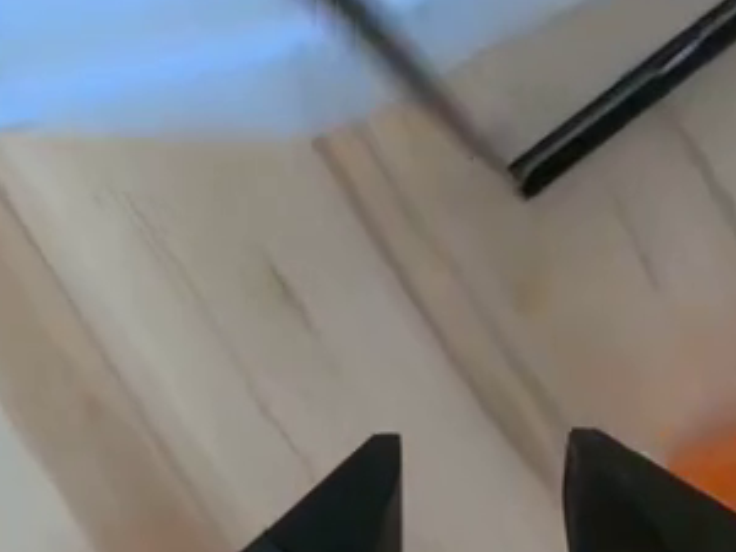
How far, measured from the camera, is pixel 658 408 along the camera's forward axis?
6.46 inches

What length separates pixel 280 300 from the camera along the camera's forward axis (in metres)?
0.181

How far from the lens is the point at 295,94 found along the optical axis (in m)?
0.173

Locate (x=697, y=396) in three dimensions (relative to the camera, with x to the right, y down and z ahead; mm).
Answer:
(70, 25, 162)

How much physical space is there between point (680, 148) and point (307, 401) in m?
0.097

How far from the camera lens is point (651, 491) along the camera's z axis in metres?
0.081

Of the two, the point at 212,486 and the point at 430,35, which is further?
the point at 212,486

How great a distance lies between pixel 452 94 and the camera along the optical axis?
6.52 inches

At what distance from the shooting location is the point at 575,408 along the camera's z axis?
0.554ft

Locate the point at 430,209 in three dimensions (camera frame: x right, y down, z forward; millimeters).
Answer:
(14, -14, 171)

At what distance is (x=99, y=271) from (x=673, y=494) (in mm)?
147

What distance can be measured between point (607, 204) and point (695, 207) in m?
0.017

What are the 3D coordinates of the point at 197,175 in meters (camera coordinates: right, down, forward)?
(-0.038, -0.022, 0.181)

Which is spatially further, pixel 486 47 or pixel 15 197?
pixel 15 197

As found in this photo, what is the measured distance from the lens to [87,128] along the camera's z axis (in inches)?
7.29

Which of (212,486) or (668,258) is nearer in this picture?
(668,258)

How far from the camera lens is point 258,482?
188mm

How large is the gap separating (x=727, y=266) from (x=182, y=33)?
0.124m

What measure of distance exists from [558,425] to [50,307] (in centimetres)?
12.3

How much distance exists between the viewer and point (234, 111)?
6.96 inches
